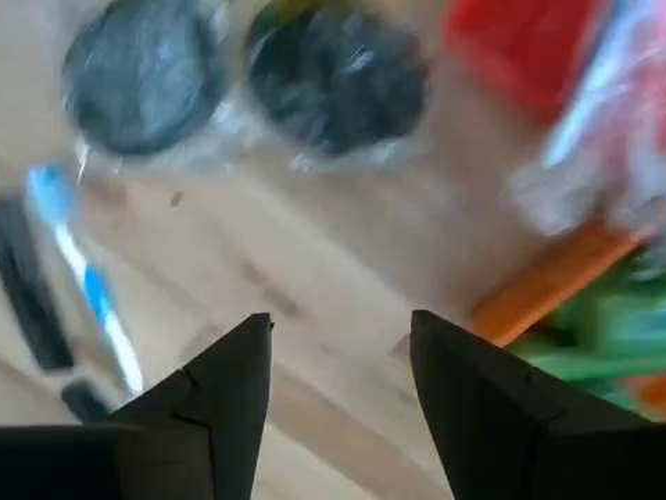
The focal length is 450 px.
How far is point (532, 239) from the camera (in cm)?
24.8
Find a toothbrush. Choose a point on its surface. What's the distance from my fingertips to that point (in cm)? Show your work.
Where the fingertips would meet: at (347, 328), depth ≈ 10.9 cm
Toothbrush: at (50, 192), depth ≈ 25.8 cm
Ahead = object depth − fingertip depth = 25.8 − 10.9 = 14.9 cm
Right of the fingertips ≈ -15.7 cm
Down from the fingertips ≈ -5.3 cm
Total distance = √(ahead² + right² + down²) = √(14.9² + (-15.7)² + (-5.3)²) = 22.3 cm
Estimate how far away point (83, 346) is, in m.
0.30
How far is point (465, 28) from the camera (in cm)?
17.2
